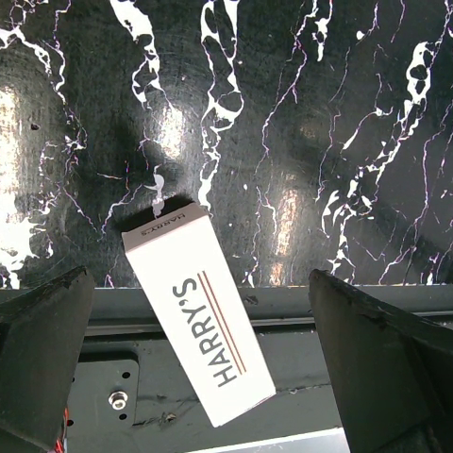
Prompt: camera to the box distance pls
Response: 23.2 centimeters

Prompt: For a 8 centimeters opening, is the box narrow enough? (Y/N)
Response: Y

